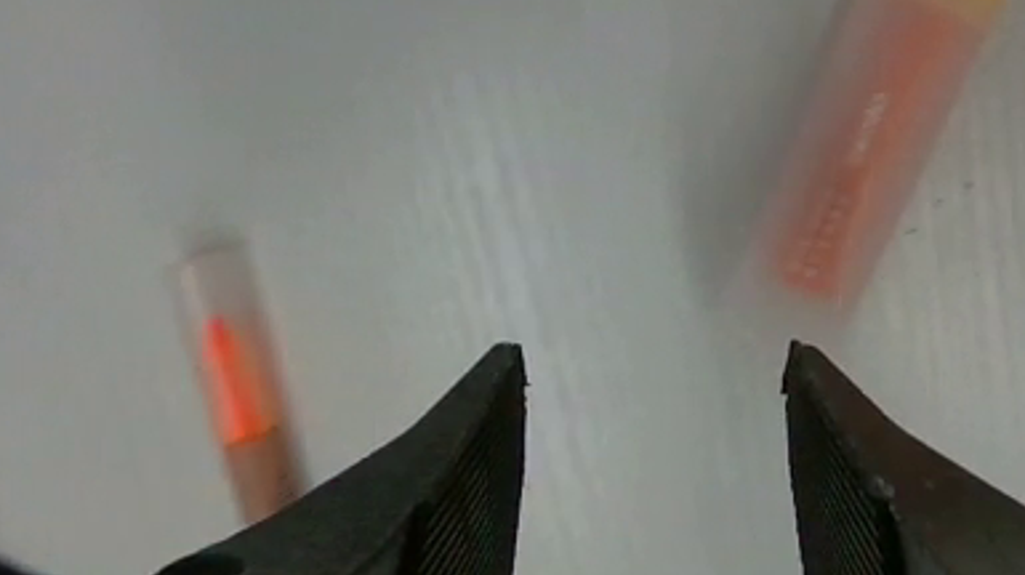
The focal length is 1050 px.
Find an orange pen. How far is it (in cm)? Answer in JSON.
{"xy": [922, 11], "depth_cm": 18.5}
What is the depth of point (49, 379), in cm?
22.8
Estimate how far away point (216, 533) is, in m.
0.232
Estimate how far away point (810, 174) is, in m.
0.201
